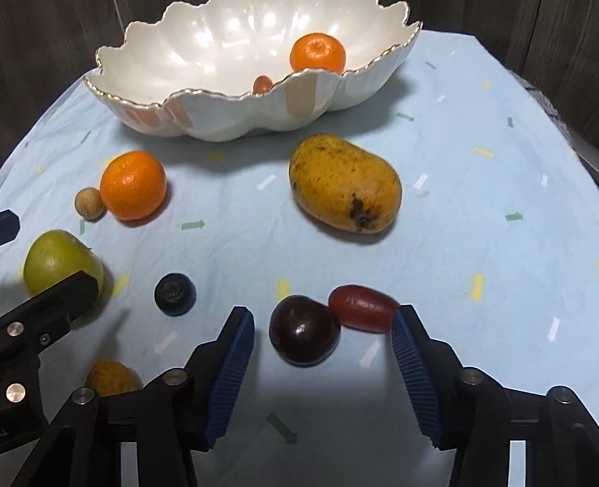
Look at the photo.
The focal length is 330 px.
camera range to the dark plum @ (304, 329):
124 millimetres.
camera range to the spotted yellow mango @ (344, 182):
151 millimetres.
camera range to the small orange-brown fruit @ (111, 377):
116 millimetres.
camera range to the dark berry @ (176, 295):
150 millimetres.
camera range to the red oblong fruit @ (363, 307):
134 millimetres.
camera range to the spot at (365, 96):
200 millimetres.
